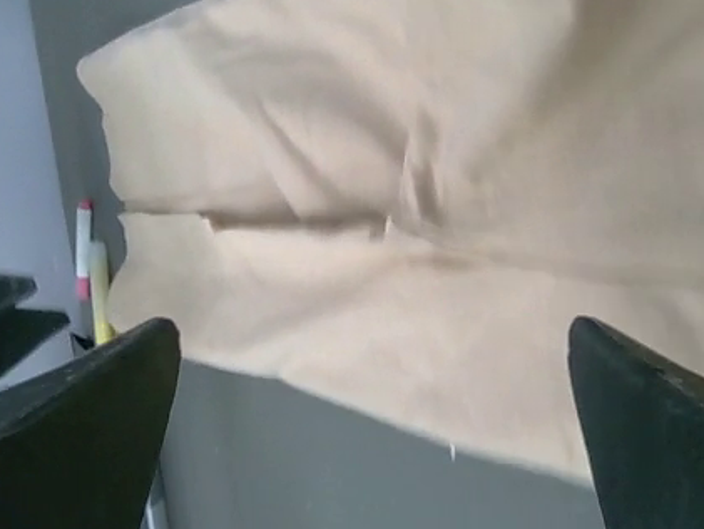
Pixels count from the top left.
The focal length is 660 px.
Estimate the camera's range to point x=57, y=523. 97mm
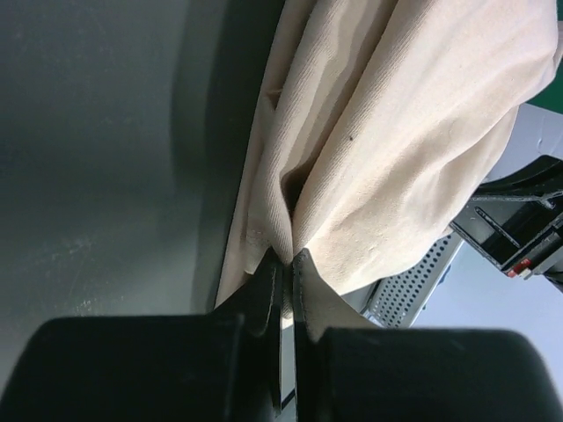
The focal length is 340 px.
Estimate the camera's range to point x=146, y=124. 97mm
